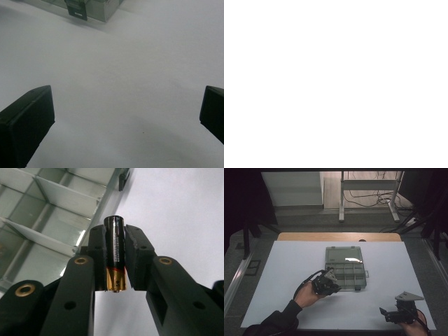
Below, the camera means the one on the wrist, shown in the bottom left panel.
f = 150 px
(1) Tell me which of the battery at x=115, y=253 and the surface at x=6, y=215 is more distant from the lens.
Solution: That's the surface at x=6, y=215.
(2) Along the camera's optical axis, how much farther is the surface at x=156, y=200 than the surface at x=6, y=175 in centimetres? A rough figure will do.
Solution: 4cm farther.
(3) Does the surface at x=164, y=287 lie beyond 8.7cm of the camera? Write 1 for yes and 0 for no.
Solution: 0
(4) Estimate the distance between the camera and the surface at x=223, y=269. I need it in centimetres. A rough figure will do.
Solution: About 17cm from the camera.
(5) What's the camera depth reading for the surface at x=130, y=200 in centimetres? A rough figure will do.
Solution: The surface at x=130, y=200 sits about 19cm away.
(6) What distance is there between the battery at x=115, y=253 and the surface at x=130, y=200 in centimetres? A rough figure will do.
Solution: That's roughly 12cm.
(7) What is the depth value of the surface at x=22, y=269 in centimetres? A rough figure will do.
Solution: About 15cm from the camera.
